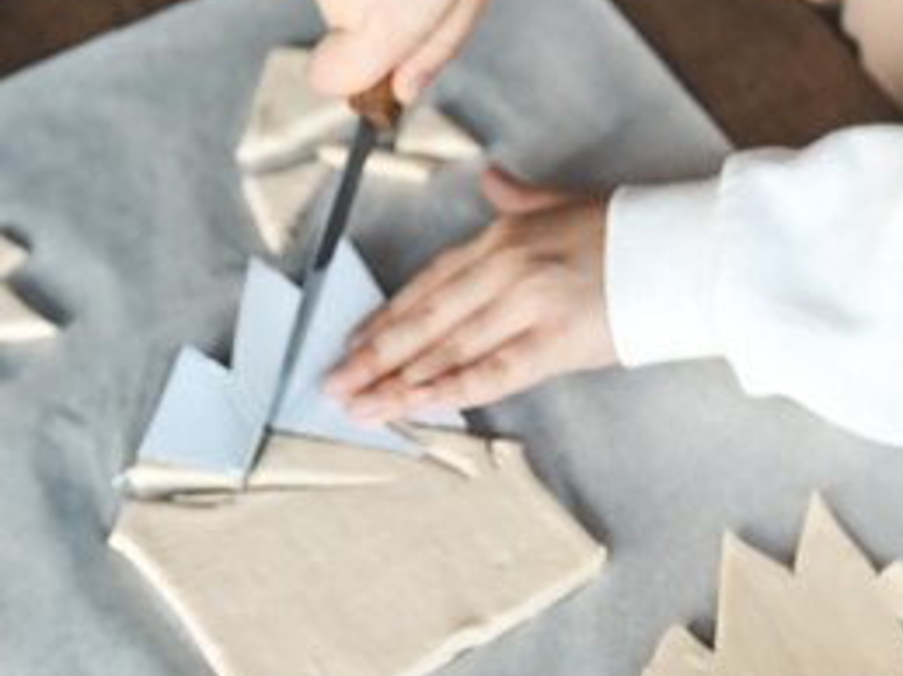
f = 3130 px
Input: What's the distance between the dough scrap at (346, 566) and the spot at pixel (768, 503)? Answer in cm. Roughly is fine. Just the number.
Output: 12
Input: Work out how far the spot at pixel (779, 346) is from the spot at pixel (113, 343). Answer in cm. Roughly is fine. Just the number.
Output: 19
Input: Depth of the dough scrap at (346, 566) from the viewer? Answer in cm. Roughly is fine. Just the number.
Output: 86
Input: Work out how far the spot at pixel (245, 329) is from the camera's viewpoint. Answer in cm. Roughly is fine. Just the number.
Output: 89
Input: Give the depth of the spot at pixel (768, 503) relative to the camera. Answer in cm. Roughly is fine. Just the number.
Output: 88
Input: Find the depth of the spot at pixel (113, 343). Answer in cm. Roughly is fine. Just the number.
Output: 89
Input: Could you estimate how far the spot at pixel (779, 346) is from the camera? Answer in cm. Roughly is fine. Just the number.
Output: 86
